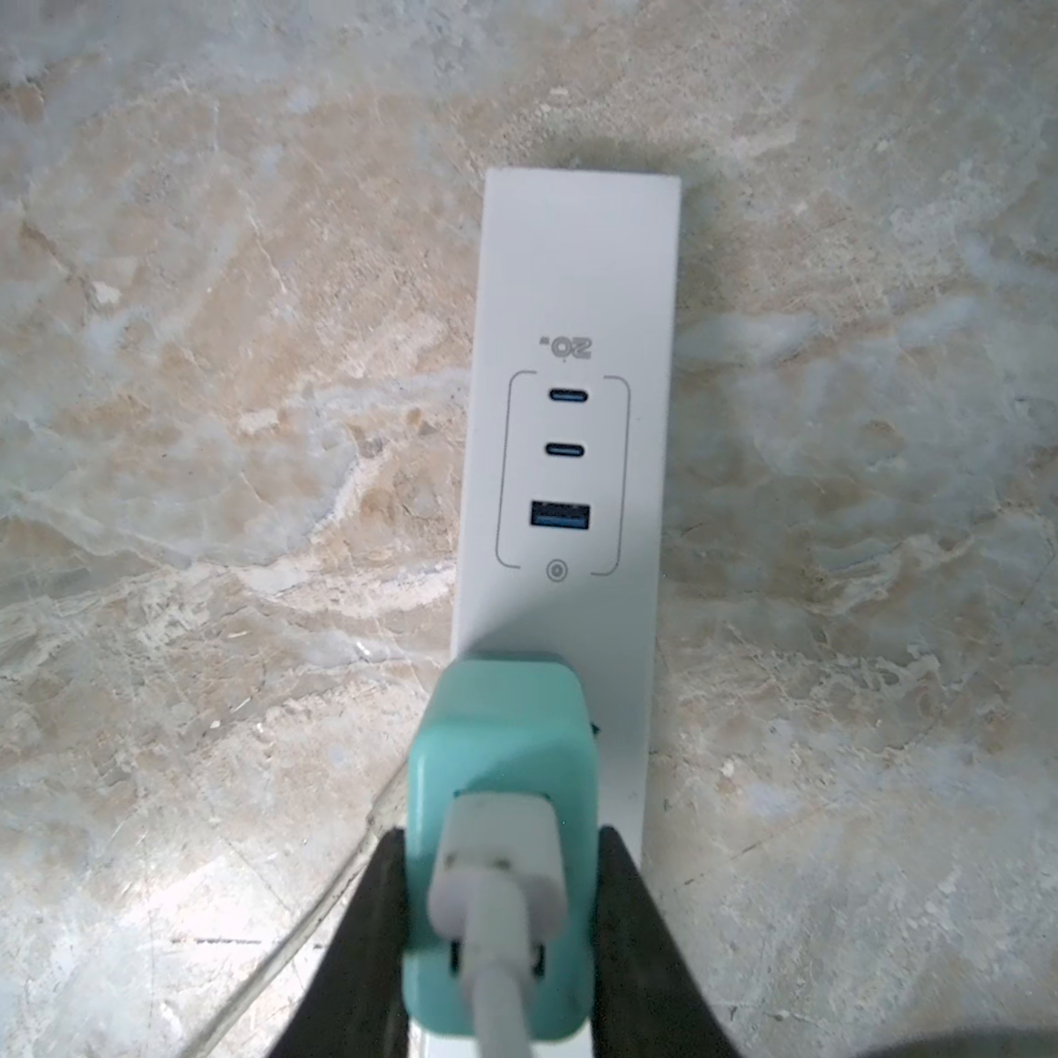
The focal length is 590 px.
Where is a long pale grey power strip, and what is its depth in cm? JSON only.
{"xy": [560, 531], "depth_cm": 12.6}
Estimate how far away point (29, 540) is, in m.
0.16
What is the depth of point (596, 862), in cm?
7.8
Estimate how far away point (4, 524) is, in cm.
16.2
